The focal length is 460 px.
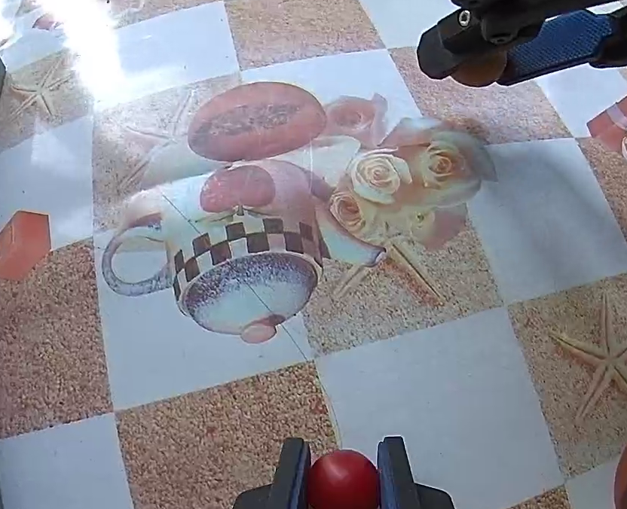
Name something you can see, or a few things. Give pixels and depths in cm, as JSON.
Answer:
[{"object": "red cherry tomato", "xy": [342, 492], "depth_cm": 10.0}, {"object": "tan fruit", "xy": [478, 71], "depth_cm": 15.1}]

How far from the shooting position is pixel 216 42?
0.661ft

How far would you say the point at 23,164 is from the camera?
17.4cm

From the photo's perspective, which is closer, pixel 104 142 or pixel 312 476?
pixel 312 476

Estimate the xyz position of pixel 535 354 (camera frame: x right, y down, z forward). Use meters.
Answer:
(0.073, 0.031, 0.139)

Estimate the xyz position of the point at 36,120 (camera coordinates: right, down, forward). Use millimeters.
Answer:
(-129, -68, 185)

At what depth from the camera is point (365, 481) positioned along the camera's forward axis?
10.3 cm

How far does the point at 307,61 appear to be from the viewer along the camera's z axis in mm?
194

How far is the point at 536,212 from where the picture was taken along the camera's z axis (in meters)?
0.162

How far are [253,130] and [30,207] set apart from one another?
9.6 centimetres

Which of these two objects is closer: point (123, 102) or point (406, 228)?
point (406, 228)

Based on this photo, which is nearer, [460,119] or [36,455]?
[36,455]

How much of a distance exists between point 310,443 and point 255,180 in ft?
0.303

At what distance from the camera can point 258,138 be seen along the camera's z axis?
17.5 centimetres

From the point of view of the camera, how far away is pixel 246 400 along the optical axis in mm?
133

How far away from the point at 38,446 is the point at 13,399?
0.065 feet

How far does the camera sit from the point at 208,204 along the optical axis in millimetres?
162
